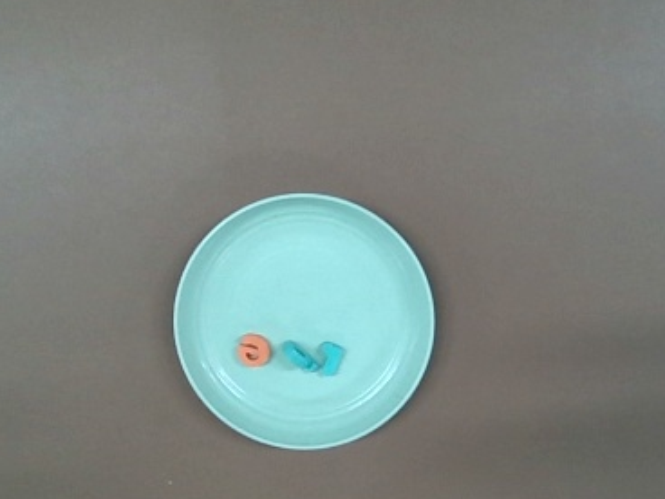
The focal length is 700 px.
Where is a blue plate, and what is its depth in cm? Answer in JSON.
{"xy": [311, 272], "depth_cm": 54.5}
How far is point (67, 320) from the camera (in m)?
0.562
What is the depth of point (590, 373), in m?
0.559
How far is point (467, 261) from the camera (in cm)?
54.6
